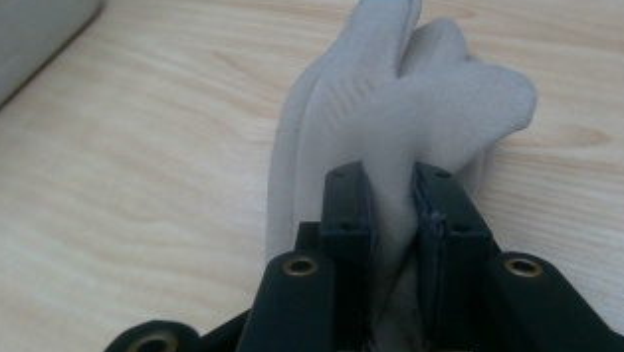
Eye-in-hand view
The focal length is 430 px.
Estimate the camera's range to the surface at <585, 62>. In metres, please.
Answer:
Maybe 0.183 metres.
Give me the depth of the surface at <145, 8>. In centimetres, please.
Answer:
I'd estimate 27.1 centimetres.
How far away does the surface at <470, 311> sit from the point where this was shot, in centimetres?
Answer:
Roughly 7.2 centimetres.
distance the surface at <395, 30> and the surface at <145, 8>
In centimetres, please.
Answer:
About 17.8 centimetres, straight-line.
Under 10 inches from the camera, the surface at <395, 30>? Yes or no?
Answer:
Yes
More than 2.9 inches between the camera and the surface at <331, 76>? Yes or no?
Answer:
Yes
